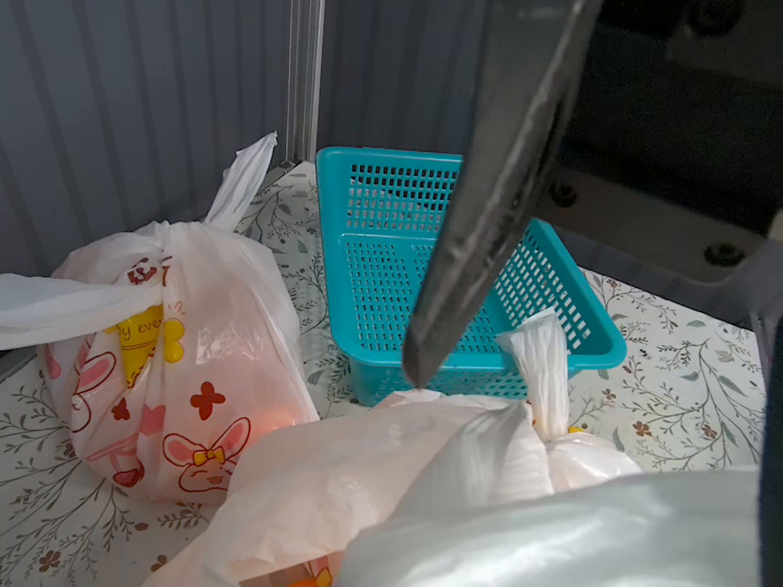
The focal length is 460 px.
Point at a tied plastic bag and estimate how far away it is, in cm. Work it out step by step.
Pixel: (164, 319)
Edge pixels: (89, 245), (194, 498)
Size in the image = sqrt((194 - 89)^2 + (498 - 245)^2) = 274 px
Physical size ≈ 19.3 cm
Depth = focal length * physical size / size in the image = 460 * 19.3 / 274 = 32.4 cm
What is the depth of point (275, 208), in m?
0.676
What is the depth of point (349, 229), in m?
0.640
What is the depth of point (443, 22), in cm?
60.7
